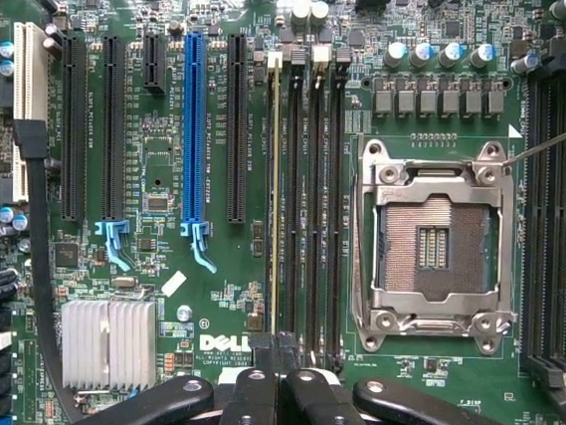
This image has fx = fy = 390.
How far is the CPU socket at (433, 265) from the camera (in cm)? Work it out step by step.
Physical size ≈ 8.3 cm
Endpoints: (432, 335), (435, 161)
Size in the image = √((435 − 432)² + (335 − 161)²) = 174 px
Distance from the camera = focal length × physical size / size in the image = 390 × 8.3 / 174 = 18.6 cm
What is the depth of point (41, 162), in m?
0.184
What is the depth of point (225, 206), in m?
0.196
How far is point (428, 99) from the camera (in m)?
0.183
